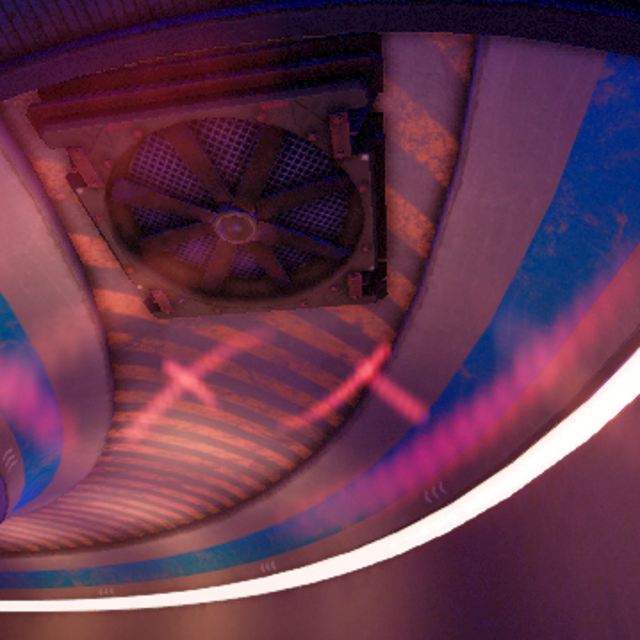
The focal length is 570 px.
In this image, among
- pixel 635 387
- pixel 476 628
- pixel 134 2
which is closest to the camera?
pixel 134 2

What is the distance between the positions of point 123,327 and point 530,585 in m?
12.3

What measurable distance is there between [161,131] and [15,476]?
13572mm

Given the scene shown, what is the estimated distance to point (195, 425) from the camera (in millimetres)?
21683

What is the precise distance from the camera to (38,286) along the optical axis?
493 inches

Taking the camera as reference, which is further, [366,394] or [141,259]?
[366,394]

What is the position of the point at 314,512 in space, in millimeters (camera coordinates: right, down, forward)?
(-299, 8784, 24903)

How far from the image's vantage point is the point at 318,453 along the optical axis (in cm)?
2201

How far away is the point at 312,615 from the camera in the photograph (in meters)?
25.1

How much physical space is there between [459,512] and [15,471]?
14415 millimetres

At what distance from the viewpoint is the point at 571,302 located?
443 inches

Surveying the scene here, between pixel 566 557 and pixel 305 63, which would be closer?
pixel 305 63

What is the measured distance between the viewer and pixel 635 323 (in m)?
9.99

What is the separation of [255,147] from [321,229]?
276 centimetres

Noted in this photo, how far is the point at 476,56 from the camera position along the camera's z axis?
9.22 metres

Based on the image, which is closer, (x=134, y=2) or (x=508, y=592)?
(x=134, y=2)

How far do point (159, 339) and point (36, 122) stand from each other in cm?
779

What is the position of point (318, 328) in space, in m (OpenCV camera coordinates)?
(-0.11, 0.35, 16.15)

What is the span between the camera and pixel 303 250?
12.3 metres

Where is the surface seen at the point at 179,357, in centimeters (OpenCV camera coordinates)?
(-442, 125, 1740)

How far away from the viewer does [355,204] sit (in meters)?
11.7

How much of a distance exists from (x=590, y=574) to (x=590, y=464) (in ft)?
7.10

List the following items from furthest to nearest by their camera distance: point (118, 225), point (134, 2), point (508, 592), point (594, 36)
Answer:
point (508, 592) → point (118, 225) → point (134, 2) → point (594, 36)
